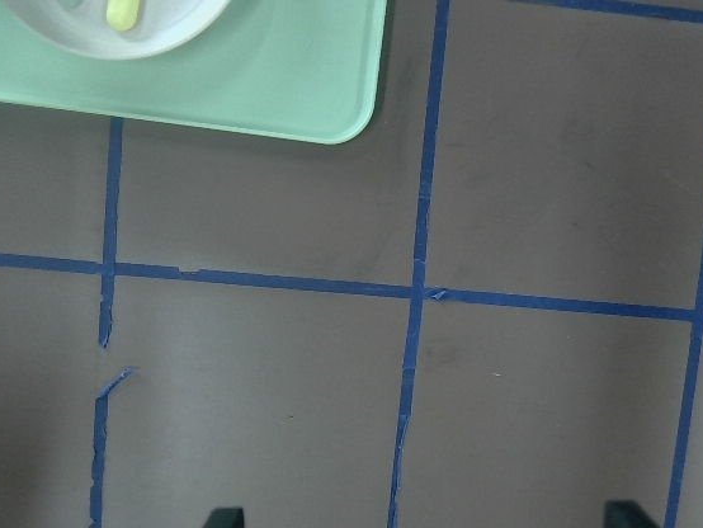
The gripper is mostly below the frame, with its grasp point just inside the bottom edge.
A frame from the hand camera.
fingertips to the mint-green tray seen at column 282, row 69 (cm; positive means right and down and forward): -9, -21, 31
